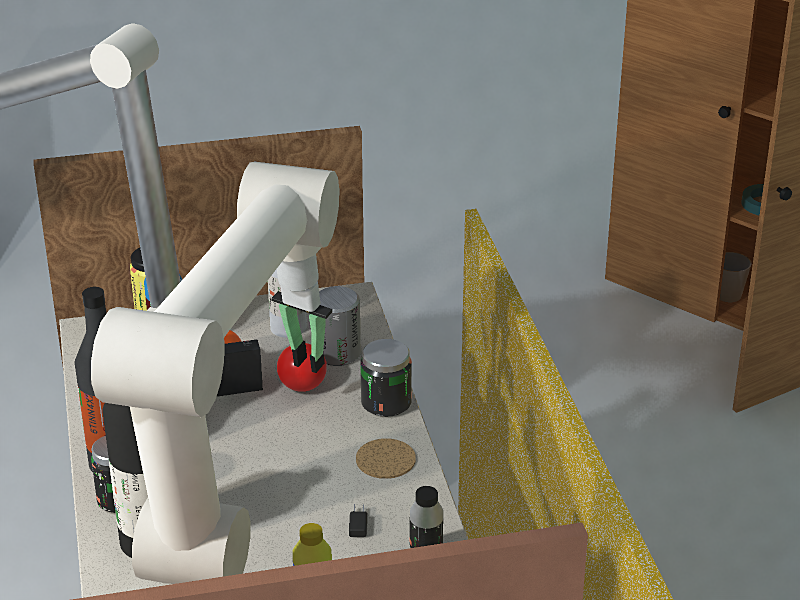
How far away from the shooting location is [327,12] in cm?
548.8

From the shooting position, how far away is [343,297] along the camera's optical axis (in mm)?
2594

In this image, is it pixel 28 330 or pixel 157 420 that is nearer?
pixel 157 420

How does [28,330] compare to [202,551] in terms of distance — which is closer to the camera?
[202,551]

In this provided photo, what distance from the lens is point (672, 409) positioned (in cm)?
368.1

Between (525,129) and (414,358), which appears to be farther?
(525,129)

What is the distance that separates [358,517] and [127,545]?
1.055 ft

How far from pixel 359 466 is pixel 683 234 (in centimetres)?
170.8

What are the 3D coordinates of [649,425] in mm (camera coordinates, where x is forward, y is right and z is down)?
(3634, 553, 278)

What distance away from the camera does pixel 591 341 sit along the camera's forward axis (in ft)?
12.801

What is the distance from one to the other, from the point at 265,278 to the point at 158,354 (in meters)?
0.321

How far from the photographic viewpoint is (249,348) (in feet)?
8.303

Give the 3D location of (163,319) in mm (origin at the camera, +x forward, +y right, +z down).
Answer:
(1792, -259, 21)

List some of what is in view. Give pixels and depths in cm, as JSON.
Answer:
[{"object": "box", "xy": [241, 368], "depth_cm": 254.2}, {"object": "charger", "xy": [358, 523], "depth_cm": 229.2}]

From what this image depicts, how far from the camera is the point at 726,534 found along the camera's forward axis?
3336 millimetres

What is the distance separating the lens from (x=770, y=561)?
3.270 m

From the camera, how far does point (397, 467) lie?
2411 millimetres

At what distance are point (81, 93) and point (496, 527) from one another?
8.600ft
